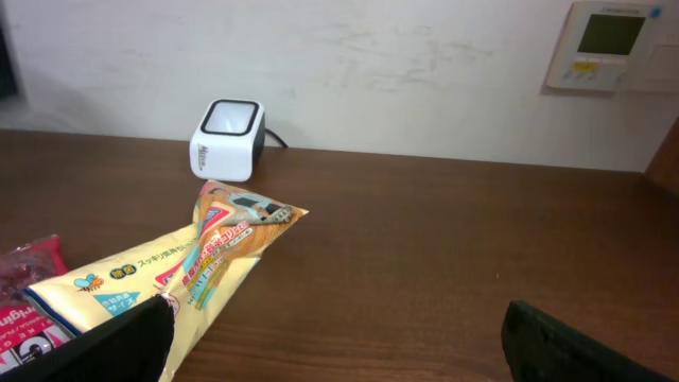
Q1. Which is the closer of the two, point (394, 319) or point (532, 39)?
A1. point (394, 319)

Q2. Which is the closer of the two, point (238, 215) or point (388, 107)?
A2. point (238, 215)

Q3. So how far away from us is point (624, 23) in this picture in mm?
A3. 519 mm

Q4. Let me know the depth of point (323, 120). I need it in mm.
A4. 609 mm

Q5. If I drew a straight line from point (624, 23) to point (114, 72), how long would it be in mm?
A5. 820 mm

Q6. I'd like the distance from the camera to point (114, 72). I need it in mm.
A6. 579 mm

Q7. Tell me how far it is between point (238, 215) and point (323, 120). I need it in mm.
A7. 327 mm

